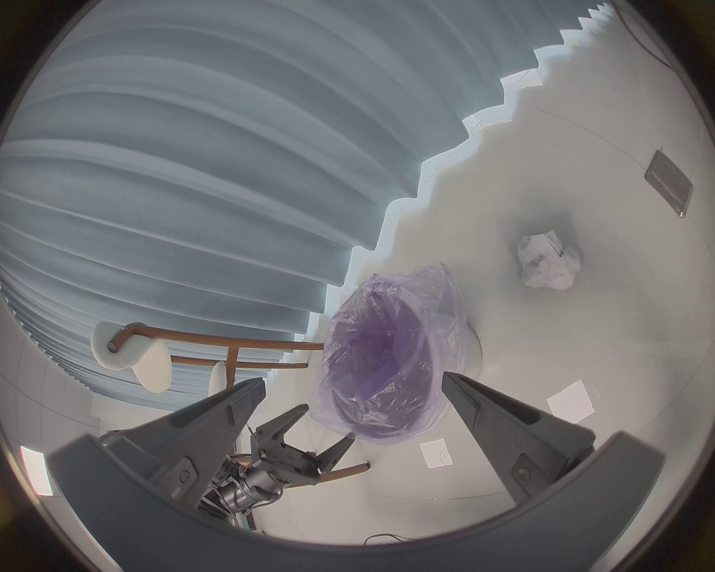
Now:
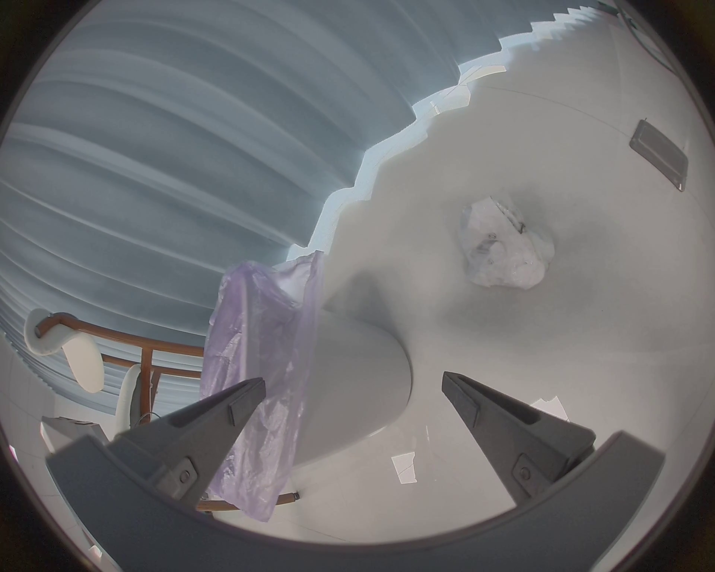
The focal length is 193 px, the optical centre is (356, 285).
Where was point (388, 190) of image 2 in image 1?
[449, 202]
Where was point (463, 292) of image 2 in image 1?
[517, 292]
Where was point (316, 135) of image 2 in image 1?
[384, 152]
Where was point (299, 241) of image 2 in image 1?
[367, 244]
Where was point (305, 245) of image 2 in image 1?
[372, 248]
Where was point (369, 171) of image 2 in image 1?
[427, 182]
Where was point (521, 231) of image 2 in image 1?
[560, 255]
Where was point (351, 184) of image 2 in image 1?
[414, 195]
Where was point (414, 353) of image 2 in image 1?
[481, 336]
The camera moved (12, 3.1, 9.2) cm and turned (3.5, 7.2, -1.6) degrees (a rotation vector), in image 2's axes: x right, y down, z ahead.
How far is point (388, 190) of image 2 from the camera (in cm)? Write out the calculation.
In image 1: (449, 202)
Lens distortion: too large to triangulate
Depth ≈ 40.9 cm
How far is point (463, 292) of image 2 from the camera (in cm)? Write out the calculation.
In image 1: (517, 292)
Lens distortion: too large to triangulate
Depth ≈ 25.2 cm
